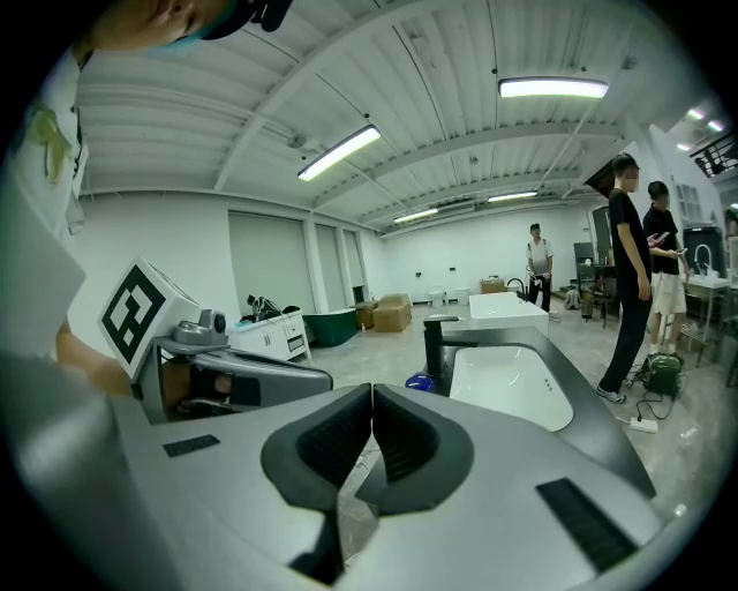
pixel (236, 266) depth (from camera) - 95.2 in
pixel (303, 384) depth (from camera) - 4.7 in
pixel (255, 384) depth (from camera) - 4.0 in
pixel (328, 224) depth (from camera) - 157.1 in
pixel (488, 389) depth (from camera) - 18.2 in
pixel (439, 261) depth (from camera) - 197.6 in
